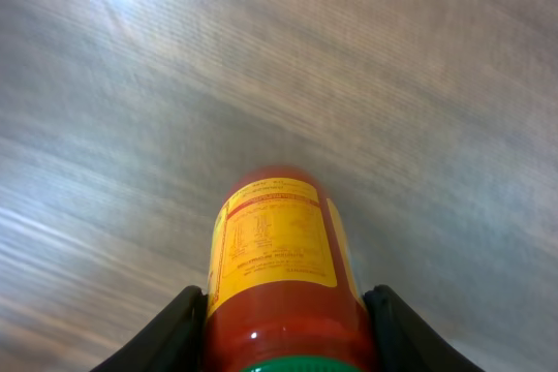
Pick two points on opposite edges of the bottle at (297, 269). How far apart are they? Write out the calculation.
Real size ≈ 4.0 cm
Edge pixels: (210, 269), (349, 269)
Size in the image = 349 - 210 = 139 px
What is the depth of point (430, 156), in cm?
22.1
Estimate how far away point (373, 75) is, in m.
0.20
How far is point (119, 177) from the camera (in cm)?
22.8
